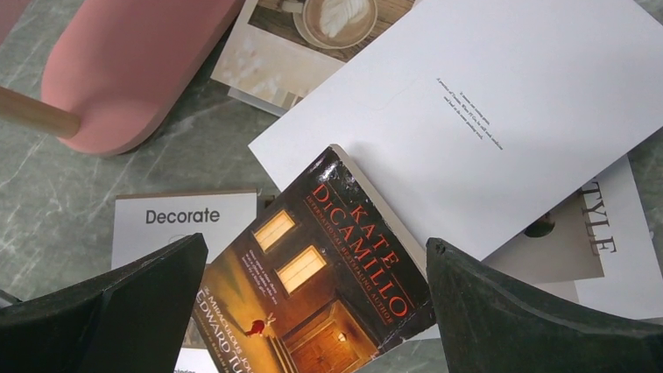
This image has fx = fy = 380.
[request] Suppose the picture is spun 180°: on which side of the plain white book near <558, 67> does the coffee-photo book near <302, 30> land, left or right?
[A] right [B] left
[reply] [A] right
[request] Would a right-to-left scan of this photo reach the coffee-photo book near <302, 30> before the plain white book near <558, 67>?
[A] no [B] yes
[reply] [A] no
